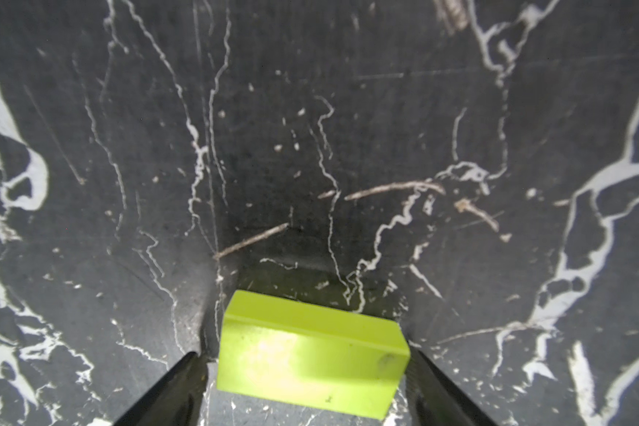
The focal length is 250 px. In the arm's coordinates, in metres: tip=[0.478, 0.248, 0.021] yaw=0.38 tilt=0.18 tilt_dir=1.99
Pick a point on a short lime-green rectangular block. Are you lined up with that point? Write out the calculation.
Short lime-green rectangular block: at (311, 365)
Going straight down, the gripper lands at: (308, 363)
Error right in the image ≈ 0.002 m
Error up in the image ≈ 0.012 m
Image right, in the arm's axes = (cos(yaw), sin(yaw)) = (cos(0.38), sin(0.38)) = (0.929, 0.371)
Image up, in the arm's axes = (-sin(yaw), cos(yaw)) = (-0.371, 0.929)
Move = error right × image right + error up × image up = 0.002 × (0.929, 0.371) + 0.012 × (-0.371, 0.929) = (-0.003, 0.012) m
Goal = tip + move = (0.478, 0.248) + (-0.003, 0.012) = (0.475, 0.260) m
Distance to move = √((-0.003)² + 0.012²) = 0.012 m
Lined up (within 0.02 m)? 0.012 < 0.02, so yes
